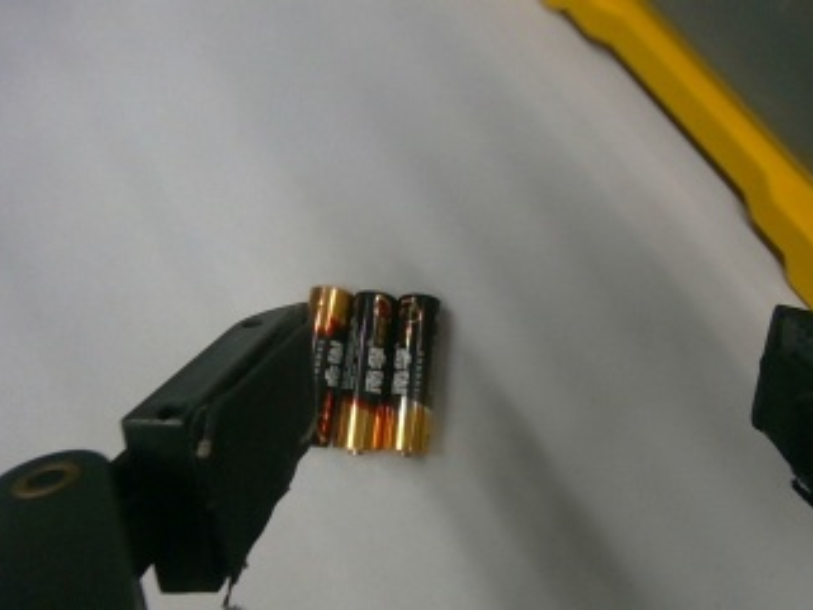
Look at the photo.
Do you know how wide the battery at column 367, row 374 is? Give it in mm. Something like 14 mm.
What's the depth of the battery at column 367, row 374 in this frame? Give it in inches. It's roughly 6.6 in from the lens.
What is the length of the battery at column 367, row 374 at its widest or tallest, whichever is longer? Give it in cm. Approximately 4.9 cm.
